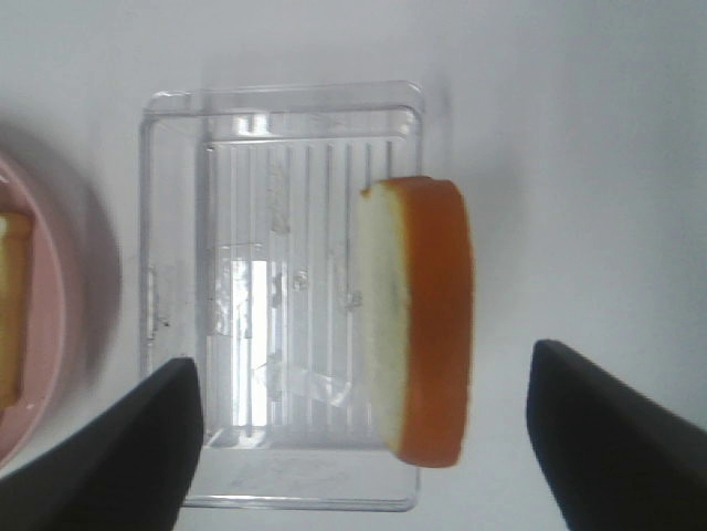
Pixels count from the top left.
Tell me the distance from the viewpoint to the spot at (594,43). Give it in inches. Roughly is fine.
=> Approx. 11 inches.
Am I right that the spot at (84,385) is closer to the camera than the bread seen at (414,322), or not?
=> No.
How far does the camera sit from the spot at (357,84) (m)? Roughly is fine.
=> Approx. 0.30 meters.
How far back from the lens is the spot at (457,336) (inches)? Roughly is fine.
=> Approx. 6 inches.
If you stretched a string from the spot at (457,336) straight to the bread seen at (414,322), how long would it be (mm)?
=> Approx. 13 millimeters.
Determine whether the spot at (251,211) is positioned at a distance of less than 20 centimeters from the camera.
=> No.
